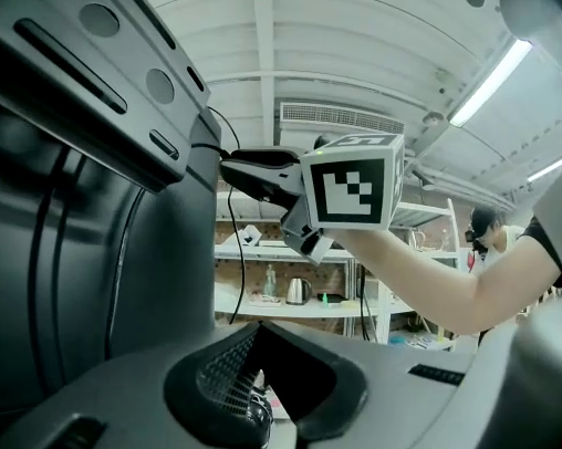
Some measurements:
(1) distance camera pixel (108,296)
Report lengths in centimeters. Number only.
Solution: 9.7
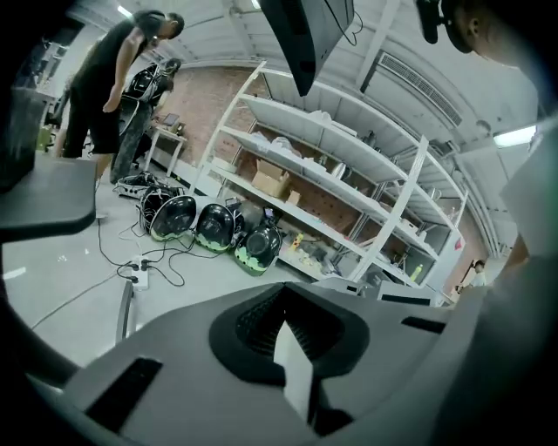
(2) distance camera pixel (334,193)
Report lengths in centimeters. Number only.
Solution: 164.5
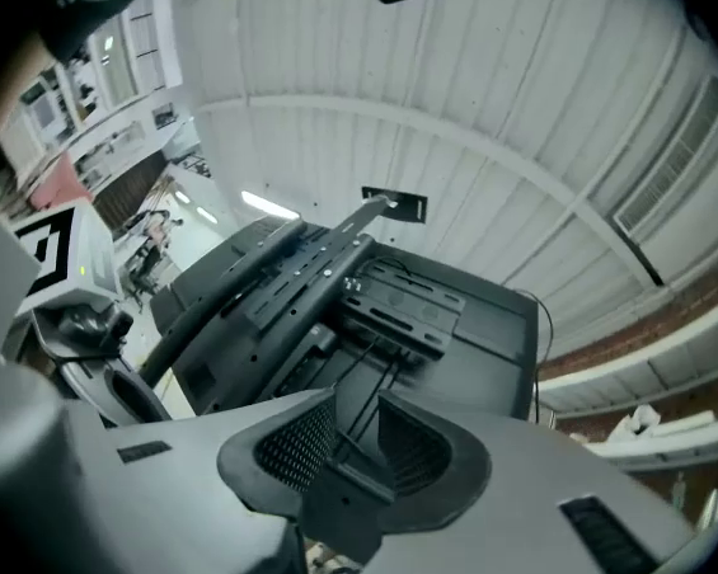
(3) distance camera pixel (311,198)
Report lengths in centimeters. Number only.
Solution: 248.5
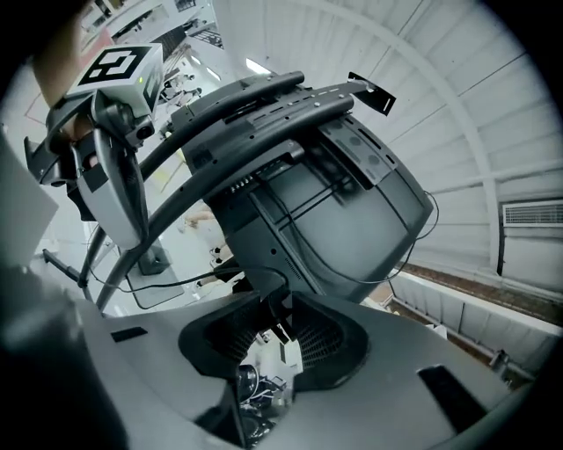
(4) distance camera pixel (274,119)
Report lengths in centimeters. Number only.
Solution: 31.1
